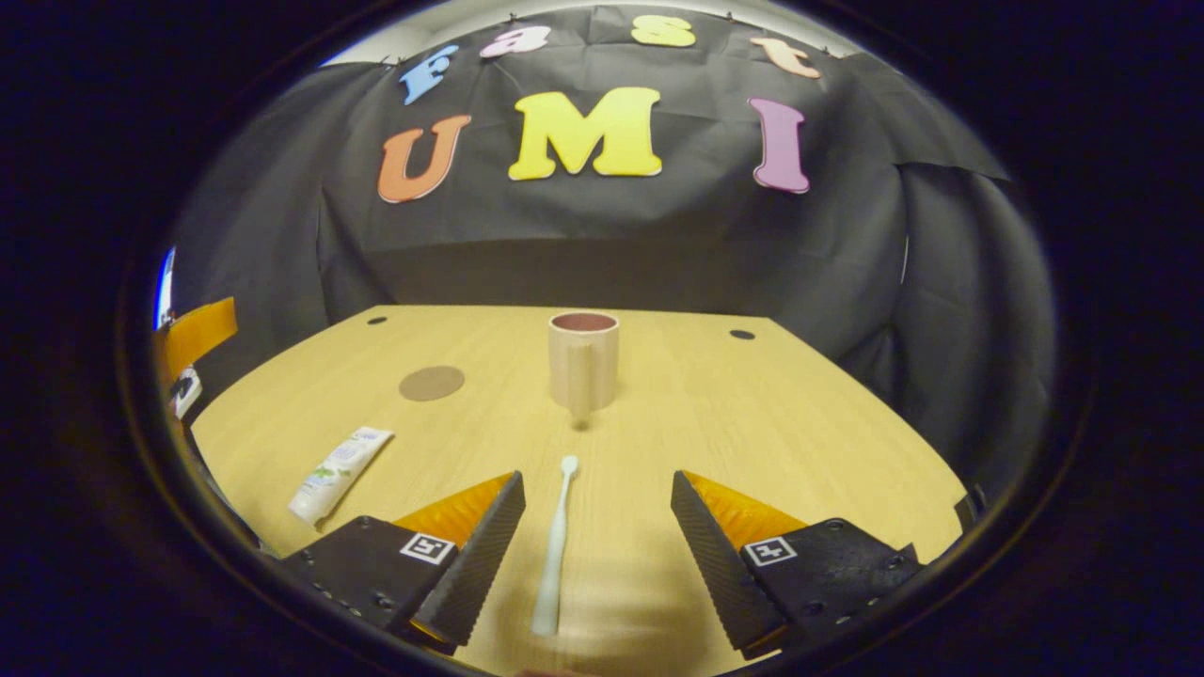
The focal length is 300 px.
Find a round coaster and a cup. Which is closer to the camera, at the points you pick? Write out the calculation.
Round coaster: pixel (433, 382), depth ~ 36.6 cm
Cup: pixel (578, 382), depth ~ 27.9 cm
Depths: 27.9 < 36.6
Closer to the camera: cup
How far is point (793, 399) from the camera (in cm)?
34.3
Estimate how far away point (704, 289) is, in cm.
66.8
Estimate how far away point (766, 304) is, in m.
0.665
